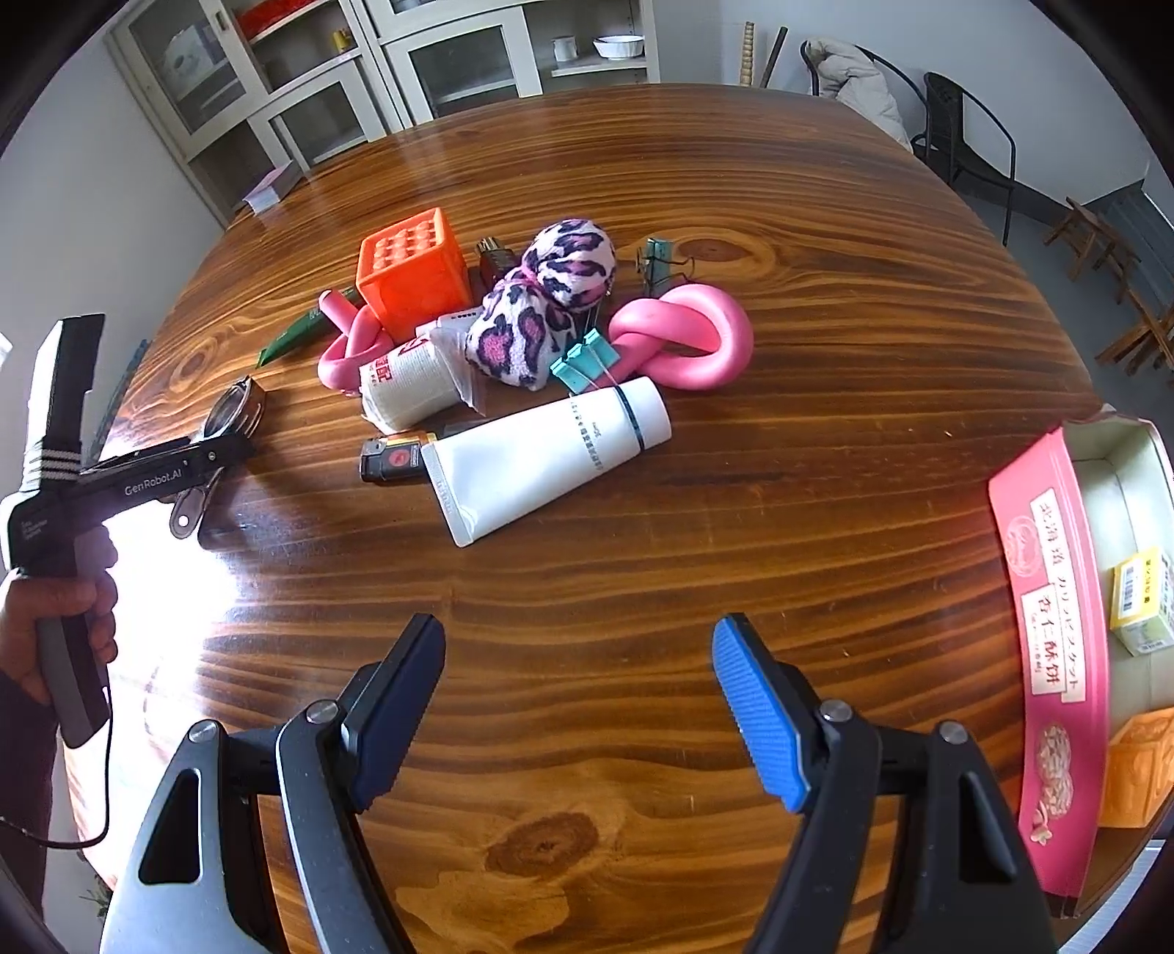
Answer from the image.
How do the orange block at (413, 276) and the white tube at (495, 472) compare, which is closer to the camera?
The white tube
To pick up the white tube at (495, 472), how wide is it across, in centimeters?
3.6 centimeters
